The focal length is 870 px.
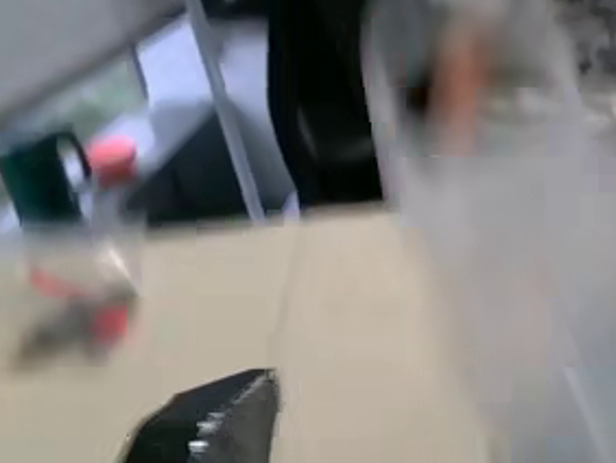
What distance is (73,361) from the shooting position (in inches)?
22.26

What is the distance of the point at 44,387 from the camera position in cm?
54.9

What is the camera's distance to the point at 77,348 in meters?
0.572

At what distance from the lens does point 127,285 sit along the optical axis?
2.053ft
